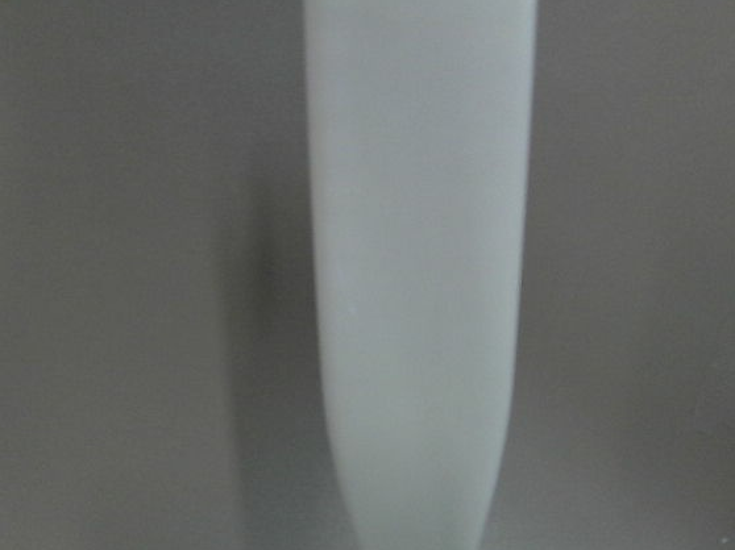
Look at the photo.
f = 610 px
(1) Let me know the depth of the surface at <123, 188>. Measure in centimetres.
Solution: 26.4cm
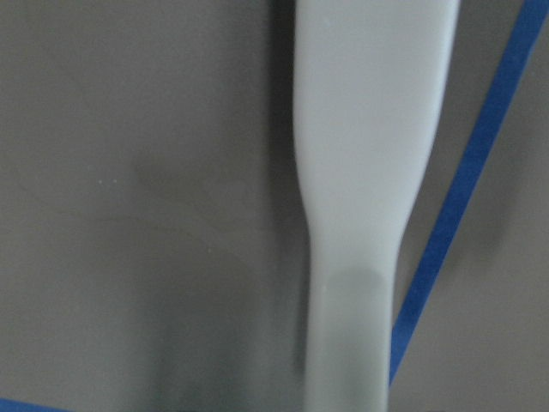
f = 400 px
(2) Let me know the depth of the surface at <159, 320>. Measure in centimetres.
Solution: 18.1cm
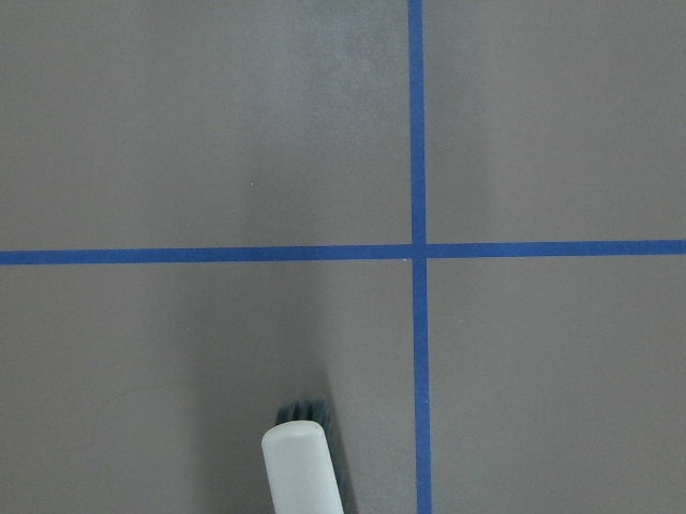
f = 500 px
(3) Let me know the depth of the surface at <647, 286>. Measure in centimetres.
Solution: 33.3cm
